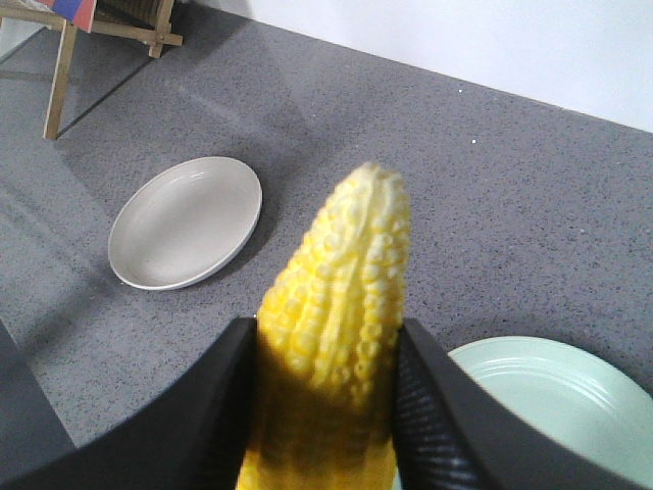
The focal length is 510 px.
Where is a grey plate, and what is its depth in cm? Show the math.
Location: (185, 218)
Opposite edges: (113, 270), (258, 179)
Size in pixels = √((258 - 113)² + (270 - 179)²) = 171 px
Physical size ≈ 19.7 cm
Depth = focal length × physical size / size in pixels = 510 × 19.7 / 171 = 58.8 cm
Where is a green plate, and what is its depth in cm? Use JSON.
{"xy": [551, 399], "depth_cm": 37.2}
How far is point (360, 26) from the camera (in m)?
0.709
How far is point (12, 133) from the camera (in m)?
0.866
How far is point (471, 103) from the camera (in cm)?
59.6
